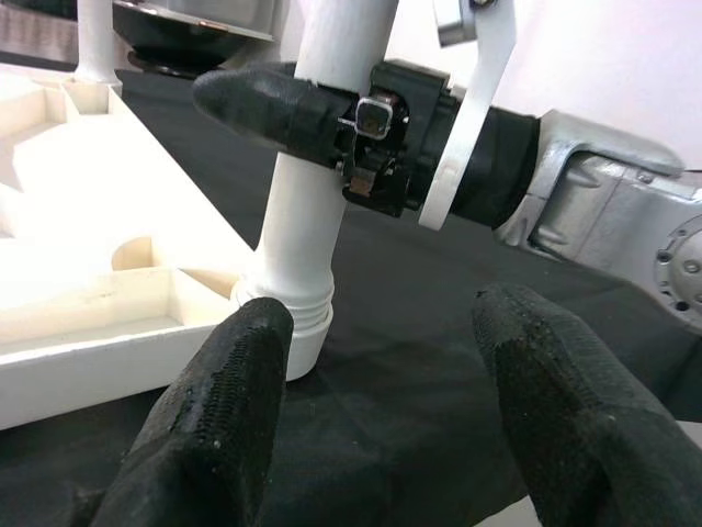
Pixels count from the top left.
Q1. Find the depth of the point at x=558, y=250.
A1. 17.0 centimetres

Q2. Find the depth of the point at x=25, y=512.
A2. 15.2 centimetres

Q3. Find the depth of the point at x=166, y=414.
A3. 6.3 centimetres

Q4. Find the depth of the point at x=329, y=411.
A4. 22.9 centimetres

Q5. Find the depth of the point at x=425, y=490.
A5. 22.2 centimetres

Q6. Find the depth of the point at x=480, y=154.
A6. 15.9 centimetres

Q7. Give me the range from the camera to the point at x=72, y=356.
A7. 16.9 centimetres

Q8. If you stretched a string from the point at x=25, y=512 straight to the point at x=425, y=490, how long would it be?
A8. 16.7 centimetres

